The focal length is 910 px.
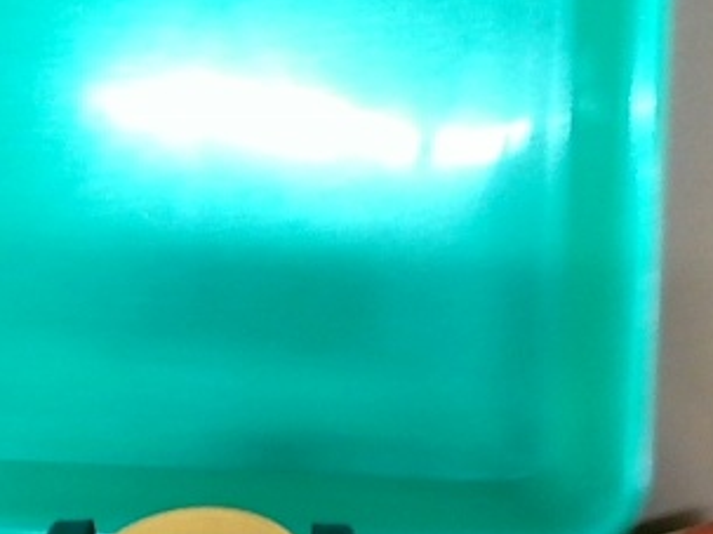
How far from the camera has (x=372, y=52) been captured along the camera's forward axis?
27.1 centimetres

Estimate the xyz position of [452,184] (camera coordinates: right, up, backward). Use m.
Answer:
(0.028, 0.025, -0.275)

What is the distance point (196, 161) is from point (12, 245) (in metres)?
0.062

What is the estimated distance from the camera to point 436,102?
273 millimetres

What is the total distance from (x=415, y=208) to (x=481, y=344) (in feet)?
0.150

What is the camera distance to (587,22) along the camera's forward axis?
27.0 cm

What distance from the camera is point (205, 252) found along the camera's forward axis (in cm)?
27.4

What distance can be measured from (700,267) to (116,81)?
0.602ft

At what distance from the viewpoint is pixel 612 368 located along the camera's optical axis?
10.51 inches

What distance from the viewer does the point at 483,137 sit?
0.275 metres

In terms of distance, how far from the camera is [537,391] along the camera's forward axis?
0.924ft

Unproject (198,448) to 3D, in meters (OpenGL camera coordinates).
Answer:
(-0.049, -0.056, -0.278)

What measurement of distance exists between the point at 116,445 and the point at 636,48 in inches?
7.48

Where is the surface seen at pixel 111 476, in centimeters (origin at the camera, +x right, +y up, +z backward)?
(-7.5, -6.4, -27.2)

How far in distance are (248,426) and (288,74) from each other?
108 millimetres

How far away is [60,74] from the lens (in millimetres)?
267

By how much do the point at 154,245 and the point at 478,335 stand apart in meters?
0.102

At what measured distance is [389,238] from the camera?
0.276 m
